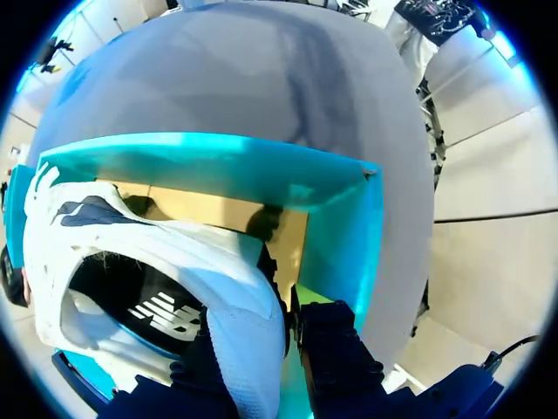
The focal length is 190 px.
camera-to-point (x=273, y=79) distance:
23.6 cm
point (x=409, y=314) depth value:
22.3 cm
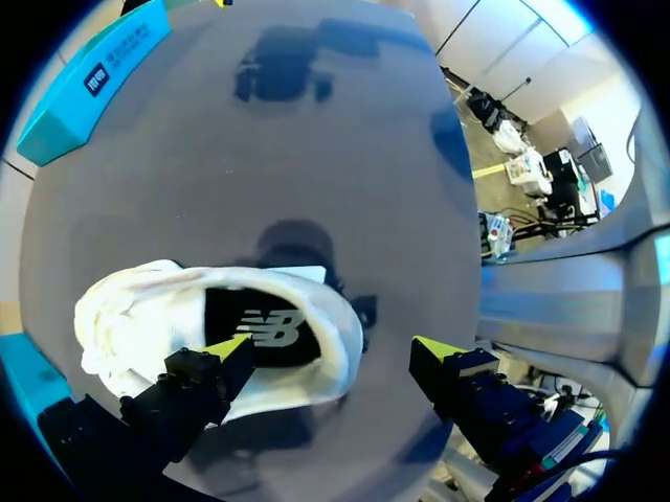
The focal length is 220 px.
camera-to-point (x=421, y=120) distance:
25.6 cm
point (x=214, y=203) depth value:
19.3 cm
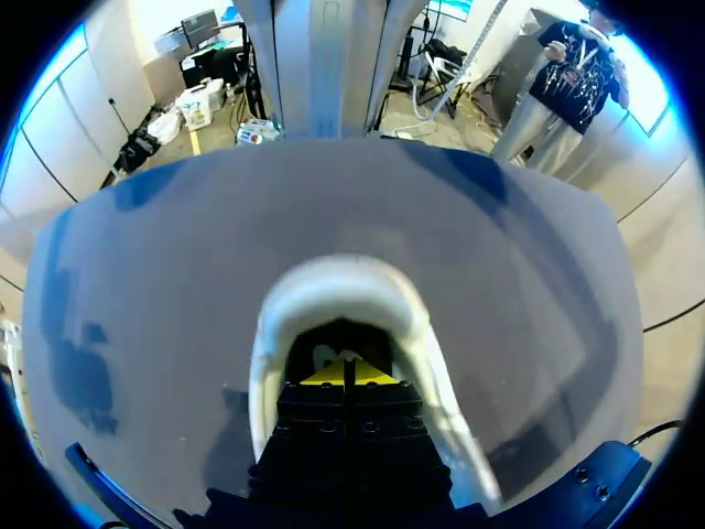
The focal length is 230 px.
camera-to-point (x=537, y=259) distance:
21.2 cm
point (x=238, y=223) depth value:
19.4 cm
